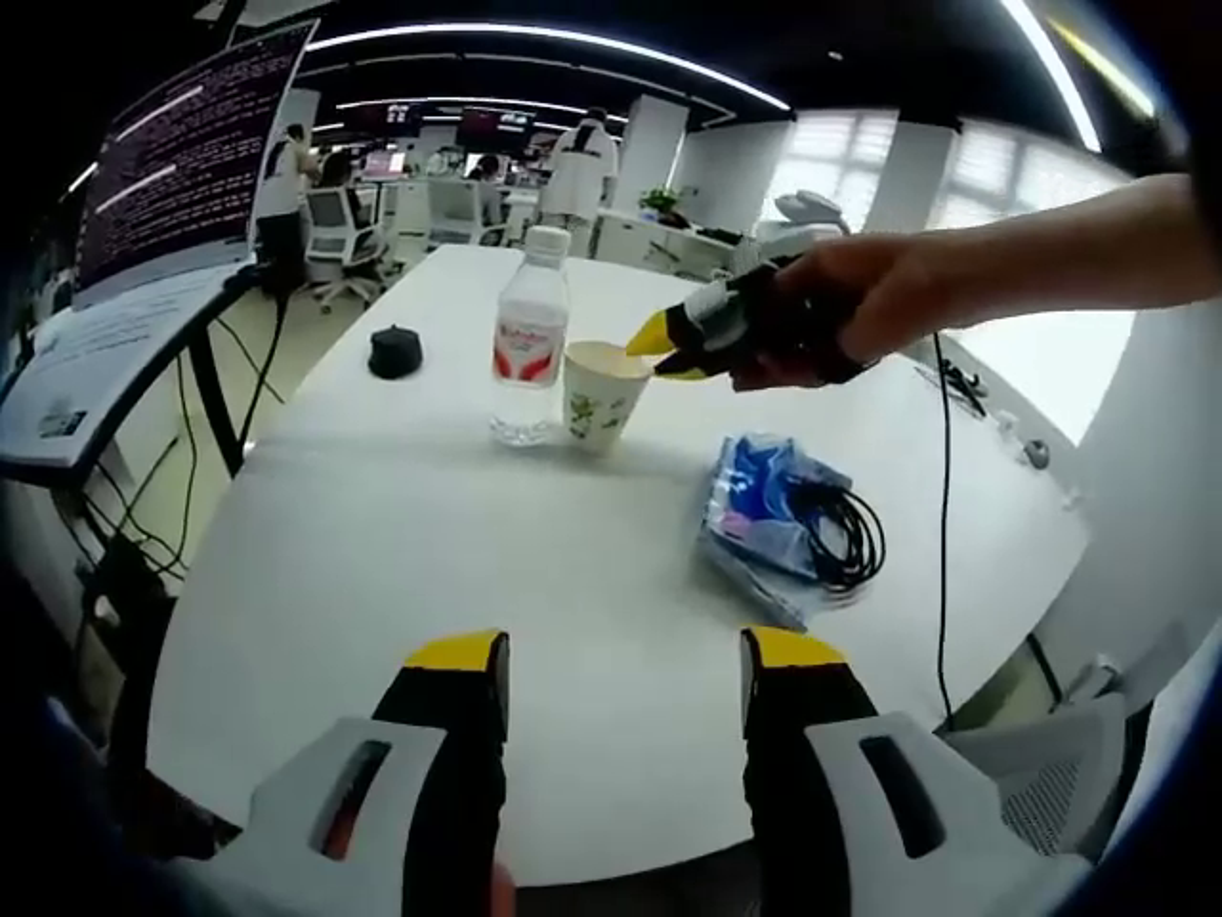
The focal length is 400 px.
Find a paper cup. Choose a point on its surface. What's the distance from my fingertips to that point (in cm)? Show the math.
Where the fingertips would meet: pixel (616, 612), depth ~ 12.4 cm
Paper cup: pixel (604, 381), depth ~ 30.4 cm
Ahead = object depth - fingertip depth = 30.4 - 12.4 = 18.0 cm
Right of the fingertips ~ -1.3 cm
Down from the fingertips ~ -10.8 cm
Straight-line distance = sqrt(ahead**2 + right**2 + down**2) = sqrt(18.0**2 + (-1.3)**2 + (-10.8)**2) = 21.0 cm
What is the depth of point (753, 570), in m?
0.276
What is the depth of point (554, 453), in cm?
34.4
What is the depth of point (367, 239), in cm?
203.6
